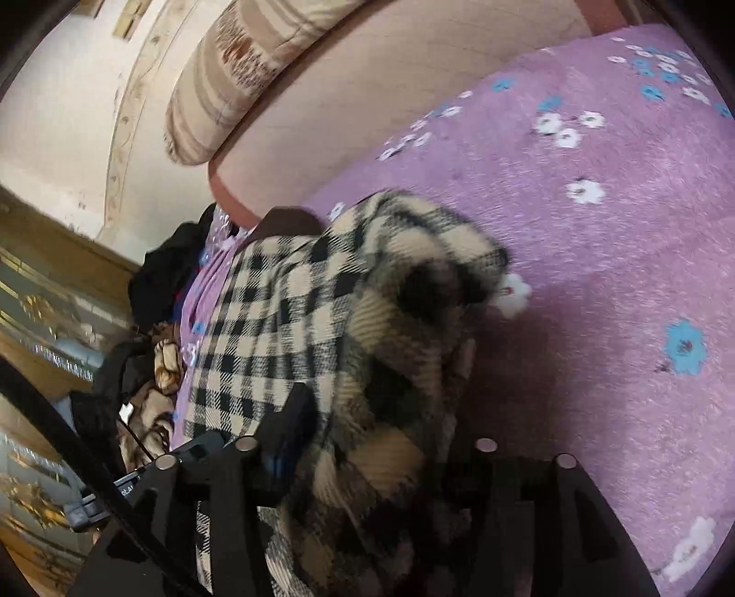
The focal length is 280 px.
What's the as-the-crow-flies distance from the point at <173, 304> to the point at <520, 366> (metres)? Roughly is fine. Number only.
0.83

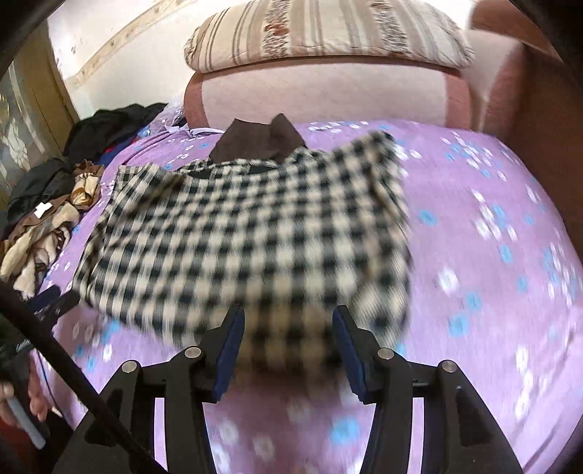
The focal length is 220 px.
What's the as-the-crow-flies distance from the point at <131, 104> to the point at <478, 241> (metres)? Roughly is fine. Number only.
1.10

